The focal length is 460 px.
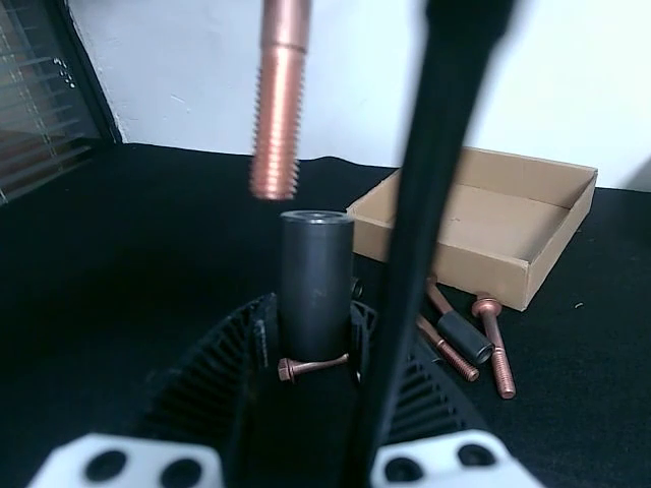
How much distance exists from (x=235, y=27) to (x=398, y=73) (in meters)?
0.19

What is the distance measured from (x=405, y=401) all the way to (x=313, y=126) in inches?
18.16

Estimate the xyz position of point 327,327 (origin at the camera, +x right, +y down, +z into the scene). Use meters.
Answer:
(-0.003, 0.022, 0.123)

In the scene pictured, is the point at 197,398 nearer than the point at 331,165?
Yes

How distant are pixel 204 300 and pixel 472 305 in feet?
0.63

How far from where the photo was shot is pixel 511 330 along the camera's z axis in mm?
281

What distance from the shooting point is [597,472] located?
20.3cm

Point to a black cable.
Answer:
[427, 204]

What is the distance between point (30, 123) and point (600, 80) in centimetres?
63.9

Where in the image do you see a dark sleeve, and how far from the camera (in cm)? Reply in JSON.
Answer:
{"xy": [315, 264], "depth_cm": 11.8}

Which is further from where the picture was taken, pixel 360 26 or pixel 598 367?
pixel 360 26

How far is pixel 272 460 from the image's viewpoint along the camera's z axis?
0.745 ft

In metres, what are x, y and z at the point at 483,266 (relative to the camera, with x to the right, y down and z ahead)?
(0.092, 0.014, 0.293)

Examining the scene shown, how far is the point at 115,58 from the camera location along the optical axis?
0.60m

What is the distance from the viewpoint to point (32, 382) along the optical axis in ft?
0.96

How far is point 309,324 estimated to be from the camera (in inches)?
4.80

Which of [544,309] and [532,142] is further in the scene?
[532,142]

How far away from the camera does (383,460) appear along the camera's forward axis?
0.253ft

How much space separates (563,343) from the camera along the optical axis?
0.884 ft
